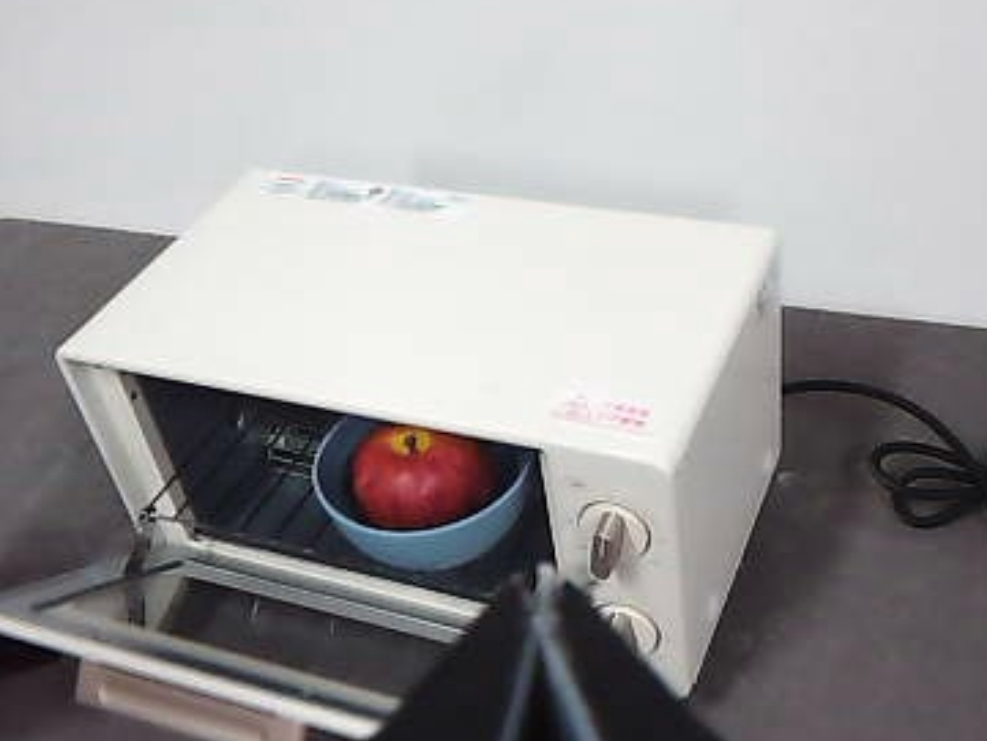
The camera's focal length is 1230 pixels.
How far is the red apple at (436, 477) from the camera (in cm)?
65.8
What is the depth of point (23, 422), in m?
0.96
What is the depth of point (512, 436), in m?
0.58
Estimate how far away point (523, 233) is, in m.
0.72
